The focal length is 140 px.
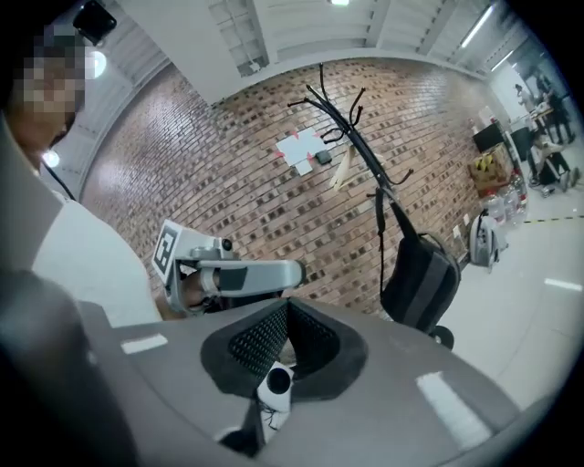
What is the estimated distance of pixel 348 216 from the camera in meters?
0.847

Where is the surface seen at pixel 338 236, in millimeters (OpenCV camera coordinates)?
(294, 32, 854)

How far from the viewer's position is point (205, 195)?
91.8 cm

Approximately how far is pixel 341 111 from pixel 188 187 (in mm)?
1357

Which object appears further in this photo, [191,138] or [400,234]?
[191,138]

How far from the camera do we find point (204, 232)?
918mm

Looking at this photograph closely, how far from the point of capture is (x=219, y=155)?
91.0cm

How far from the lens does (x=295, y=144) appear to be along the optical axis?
867mm

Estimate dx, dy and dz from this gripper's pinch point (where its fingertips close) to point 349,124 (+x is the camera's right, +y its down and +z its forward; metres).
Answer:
(0.274, -0.548, 0.407)

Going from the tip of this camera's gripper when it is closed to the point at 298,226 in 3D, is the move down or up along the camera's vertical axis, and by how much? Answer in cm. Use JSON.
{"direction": "up", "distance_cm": 8.5}

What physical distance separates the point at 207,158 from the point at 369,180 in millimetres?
1218

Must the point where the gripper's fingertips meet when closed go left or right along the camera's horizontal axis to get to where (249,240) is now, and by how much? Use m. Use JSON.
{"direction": "left", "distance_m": 0.275}

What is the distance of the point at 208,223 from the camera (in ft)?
3.005

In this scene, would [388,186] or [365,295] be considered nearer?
[388,186]

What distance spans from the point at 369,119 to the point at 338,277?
48.35 inches

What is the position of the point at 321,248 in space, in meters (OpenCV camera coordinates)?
(0.189, 0.107, 0.862)

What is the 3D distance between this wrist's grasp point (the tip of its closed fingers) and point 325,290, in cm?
85.9

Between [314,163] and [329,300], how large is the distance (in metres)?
0.928

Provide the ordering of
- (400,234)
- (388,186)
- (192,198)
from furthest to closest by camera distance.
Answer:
(192,198)
(400,234)
(388,186)

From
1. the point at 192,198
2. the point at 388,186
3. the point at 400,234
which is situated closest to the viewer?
the point at 388,186

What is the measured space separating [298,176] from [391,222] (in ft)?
2.298

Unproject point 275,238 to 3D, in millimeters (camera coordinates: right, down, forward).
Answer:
(-109, 44, 882)

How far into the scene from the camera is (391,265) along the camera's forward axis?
828 millimetres

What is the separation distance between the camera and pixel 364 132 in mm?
826

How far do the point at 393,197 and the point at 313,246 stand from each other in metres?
0.528

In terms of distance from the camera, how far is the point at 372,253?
838 millimetres
